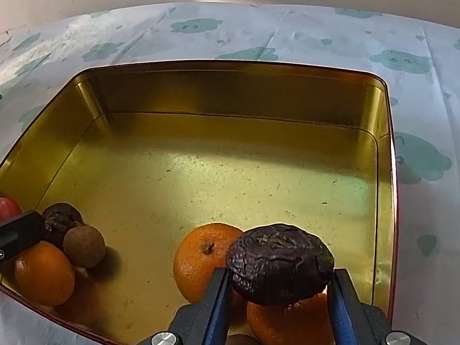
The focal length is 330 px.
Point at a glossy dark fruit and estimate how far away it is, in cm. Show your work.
Pixel: (276, 264)
Opposite edges: (232, 279), (327, 248)
Apparent size = √((327 - 232)² + (279 - 248)²) = 100 px
Actual size ≈ 3.4 cm
Depth = focal length × actual size / apparent size = 330 × 3.4 / 100 = 11.2 cm
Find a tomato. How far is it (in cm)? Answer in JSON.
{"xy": [2, 208], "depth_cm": 13.4}
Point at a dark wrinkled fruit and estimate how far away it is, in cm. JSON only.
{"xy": [59, 218], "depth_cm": 16.8}
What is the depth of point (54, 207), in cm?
17.4
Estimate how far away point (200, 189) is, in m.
0.204
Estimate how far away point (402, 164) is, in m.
0.207
